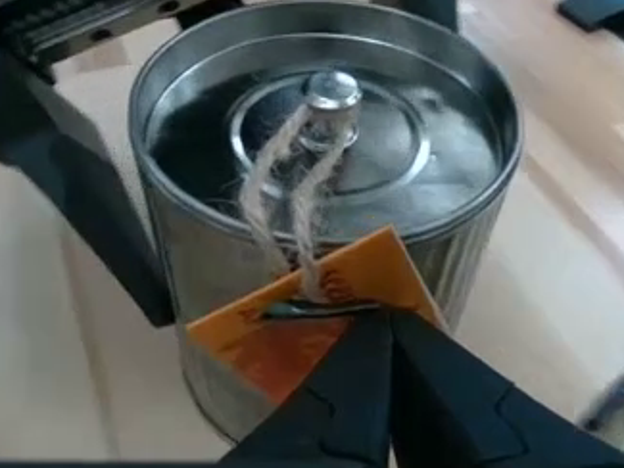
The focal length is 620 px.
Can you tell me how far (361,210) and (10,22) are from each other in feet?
0.377

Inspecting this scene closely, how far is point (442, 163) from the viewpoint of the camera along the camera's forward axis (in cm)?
12.7

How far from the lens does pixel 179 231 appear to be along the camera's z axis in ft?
0.394

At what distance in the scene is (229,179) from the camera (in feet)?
0.398

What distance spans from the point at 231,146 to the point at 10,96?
0.213 ft

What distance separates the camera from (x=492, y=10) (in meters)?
0.340

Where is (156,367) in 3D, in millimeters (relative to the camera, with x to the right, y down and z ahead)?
(-47, 41, 190)

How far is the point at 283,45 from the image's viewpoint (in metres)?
0.147

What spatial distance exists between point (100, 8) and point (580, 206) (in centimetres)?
18.4

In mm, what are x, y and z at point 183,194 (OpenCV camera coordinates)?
(-23, -7, 115)

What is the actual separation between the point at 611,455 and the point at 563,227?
0.611 ft

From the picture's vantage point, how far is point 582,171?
9.97 inches

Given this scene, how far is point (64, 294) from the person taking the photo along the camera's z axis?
0.208 m

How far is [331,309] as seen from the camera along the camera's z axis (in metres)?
0.105

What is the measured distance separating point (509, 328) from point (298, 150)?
0.370 feet

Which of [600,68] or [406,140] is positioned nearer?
[406,140]

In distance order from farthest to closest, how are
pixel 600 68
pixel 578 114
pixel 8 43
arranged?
pixel 600 68 → pixel 578 114 → pixel 8 43

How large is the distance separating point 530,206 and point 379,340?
0.553ft

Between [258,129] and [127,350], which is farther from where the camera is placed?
[127,350]

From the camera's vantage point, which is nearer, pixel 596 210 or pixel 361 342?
pixel 361 342

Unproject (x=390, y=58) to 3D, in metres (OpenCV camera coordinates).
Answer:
(0.019, -0.042, 0.147)

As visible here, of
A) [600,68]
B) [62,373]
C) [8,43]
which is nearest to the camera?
[8,43]

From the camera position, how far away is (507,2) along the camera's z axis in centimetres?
34.7
